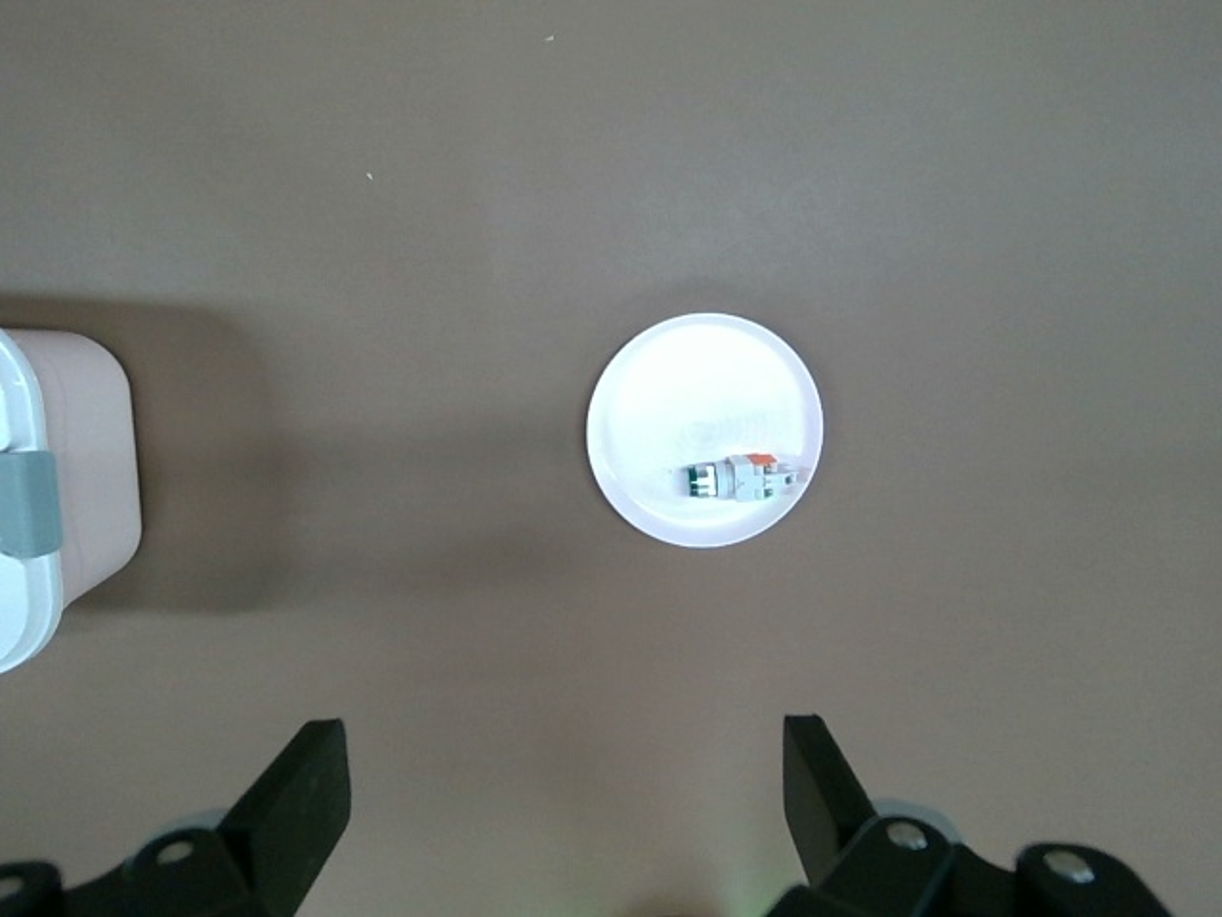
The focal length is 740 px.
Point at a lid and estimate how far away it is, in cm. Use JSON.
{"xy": [31, 591], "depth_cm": 45.2}
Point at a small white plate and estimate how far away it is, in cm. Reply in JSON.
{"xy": [707, 386], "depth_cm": 58.5}
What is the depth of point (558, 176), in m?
0.557
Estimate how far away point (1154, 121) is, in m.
0.555
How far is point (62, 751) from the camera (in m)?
0.642
